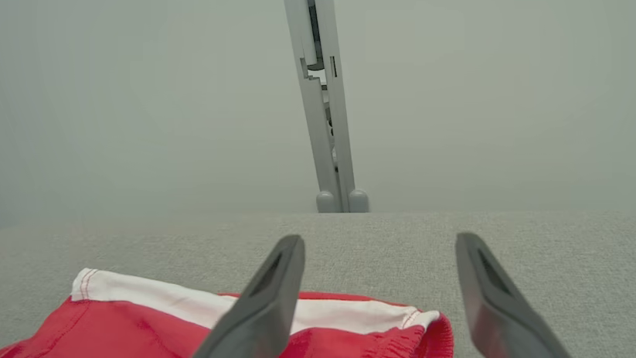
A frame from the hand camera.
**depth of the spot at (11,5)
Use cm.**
around 79.8 cm

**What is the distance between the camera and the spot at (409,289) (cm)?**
around 29.7 cm

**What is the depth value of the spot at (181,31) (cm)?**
around 74.1 cm

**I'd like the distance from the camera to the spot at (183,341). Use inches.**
around 10.0 in

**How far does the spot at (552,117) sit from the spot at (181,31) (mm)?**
around 675 mm

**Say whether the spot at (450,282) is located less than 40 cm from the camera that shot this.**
yes

